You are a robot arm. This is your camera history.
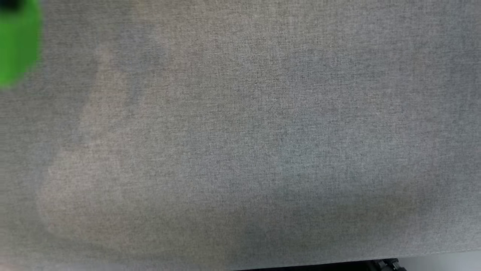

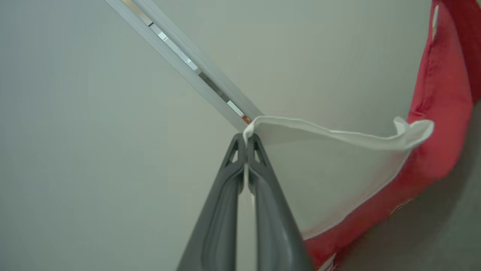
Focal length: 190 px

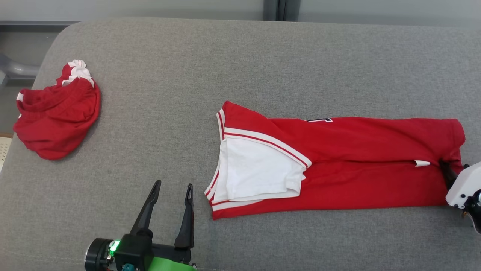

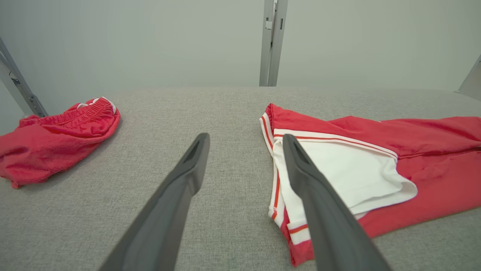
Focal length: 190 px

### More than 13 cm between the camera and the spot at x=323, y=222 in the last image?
No.

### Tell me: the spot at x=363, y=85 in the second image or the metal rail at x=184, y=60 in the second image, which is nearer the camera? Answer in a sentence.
That would be the metal rail at x=184, y=60 in the second image.

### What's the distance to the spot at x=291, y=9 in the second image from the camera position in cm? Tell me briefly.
About 53.7 cm from the camera.

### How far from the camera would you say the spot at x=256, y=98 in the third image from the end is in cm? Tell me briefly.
It's 50.2 cm away.

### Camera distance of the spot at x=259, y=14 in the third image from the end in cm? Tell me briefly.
Approximately 52.2 cm.

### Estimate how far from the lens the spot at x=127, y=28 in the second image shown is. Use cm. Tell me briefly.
I'd estimate 46.4 cm.

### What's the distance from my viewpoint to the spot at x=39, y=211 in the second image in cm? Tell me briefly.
Looks like 40.1 cm.

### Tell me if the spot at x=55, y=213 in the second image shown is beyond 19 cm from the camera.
Yes.

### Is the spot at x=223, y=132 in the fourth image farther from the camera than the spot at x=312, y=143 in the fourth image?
Yes.

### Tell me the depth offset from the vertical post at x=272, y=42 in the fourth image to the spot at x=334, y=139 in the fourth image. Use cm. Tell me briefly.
Just about -44.5 cm.

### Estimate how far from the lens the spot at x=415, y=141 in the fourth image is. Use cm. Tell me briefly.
Roughly 25.6 cm from the viewpoint.

